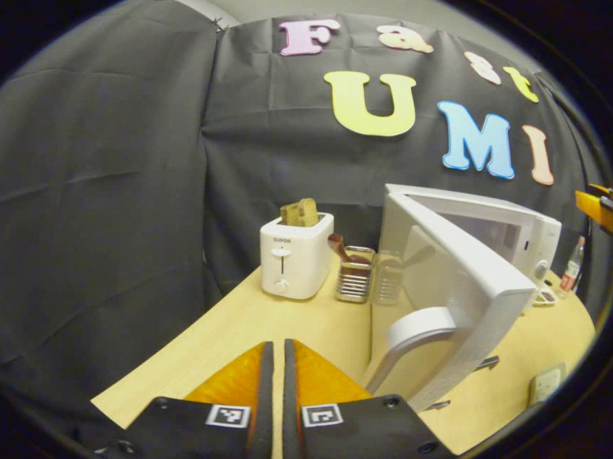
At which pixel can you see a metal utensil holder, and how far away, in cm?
[354, 272], 48.2 cm

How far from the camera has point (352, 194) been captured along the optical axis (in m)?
0.80

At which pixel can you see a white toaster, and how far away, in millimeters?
(295, 254), 459 millimeters

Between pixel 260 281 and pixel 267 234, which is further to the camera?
pixel 260 281

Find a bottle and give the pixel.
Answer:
[571,266]

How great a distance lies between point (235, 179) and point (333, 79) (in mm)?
607

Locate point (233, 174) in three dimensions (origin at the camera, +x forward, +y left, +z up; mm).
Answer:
(827, 276, 247)

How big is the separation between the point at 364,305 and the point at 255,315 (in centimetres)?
24.3

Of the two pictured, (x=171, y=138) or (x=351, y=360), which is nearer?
(x=351, y=360)

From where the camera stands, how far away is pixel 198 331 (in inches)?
13.33

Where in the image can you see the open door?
(464,281)

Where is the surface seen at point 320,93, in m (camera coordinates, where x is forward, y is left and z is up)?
(0.717, -0.070, 0.585)

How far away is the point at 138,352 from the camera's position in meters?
0.48

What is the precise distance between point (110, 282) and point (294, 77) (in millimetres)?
1017

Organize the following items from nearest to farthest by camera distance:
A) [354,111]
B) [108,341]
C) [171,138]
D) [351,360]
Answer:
[351,360] < [108,341] < [171,138] < [354,111]

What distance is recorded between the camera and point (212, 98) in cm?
74.6

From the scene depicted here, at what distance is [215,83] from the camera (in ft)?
2.38

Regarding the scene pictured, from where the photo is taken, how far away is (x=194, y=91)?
2.134 feet

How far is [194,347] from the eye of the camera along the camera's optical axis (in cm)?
29.7

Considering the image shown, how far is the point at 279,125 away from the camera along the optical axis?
0.76 m

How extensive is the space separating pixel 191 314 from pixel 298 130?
0.89m
